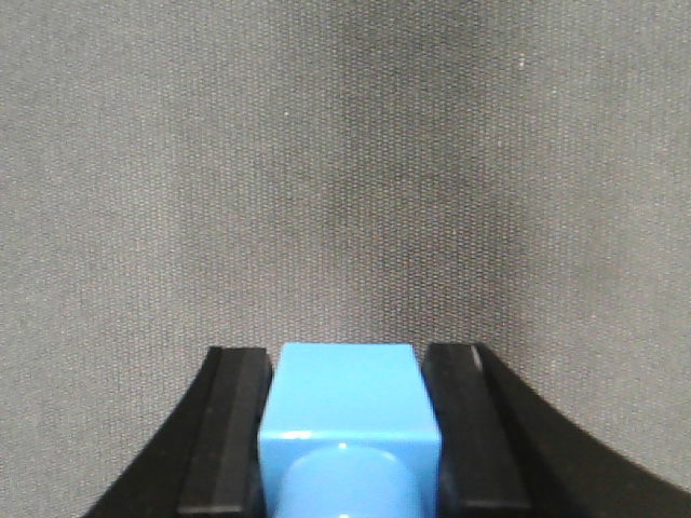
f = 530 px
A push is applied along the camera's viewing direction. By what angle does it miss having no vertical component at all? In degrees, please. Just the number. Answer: 82
